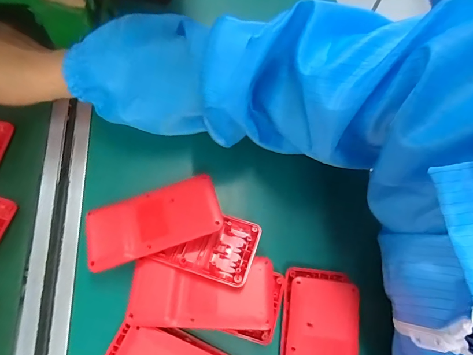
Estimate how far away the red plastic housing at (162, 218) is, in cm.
29.6
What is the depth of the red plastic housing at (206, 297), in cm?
28.0
